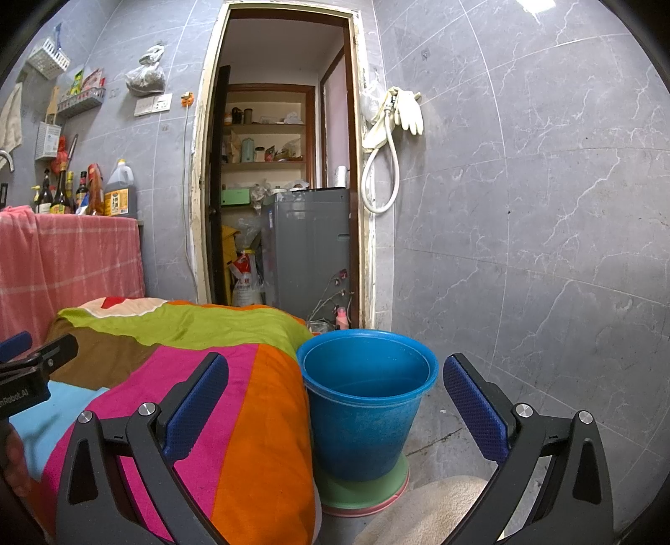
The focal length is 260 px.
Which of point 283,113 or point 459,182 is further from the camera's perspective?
point 283,113

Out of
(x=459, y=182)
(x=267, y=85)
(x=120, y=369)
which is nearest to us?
(x=120, y=369)

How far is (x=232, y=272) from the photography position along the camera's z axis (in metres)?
1.787

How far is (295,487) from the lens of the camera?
6.70 inches

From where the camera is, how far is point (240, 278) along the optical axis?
1.786 metres

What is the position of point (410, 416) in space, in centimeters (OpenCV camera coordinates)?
(13.4, 23.6, 38.6)

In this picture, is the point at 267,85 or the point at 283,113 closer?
the point at 267,85

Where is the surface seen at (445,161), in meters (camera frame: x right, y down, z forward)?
(0.378, -0.395, 0.738)

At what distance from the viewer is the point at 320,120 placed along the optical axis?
1.971 m

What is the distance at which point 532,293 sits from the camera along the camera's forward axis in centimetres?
49.4

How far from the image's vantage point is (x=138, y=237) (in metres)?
0.712

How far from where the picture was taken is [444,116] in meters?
0.686

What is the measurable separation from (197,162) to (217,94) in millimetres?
1169

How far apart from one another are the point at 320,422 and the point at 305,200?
3.815 feet

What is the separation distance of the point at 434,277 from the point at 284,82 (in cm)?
223.0

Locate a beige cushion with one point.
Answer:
[427,512]

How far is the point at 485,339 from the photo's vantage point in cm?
65.6

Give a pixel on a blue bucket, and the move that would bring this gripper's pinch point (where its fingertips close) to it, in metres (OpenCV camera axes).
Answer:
[364,402], offset (0.045, 0.138, 0.206)

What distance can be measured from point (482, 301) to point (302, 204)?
3.337 feet
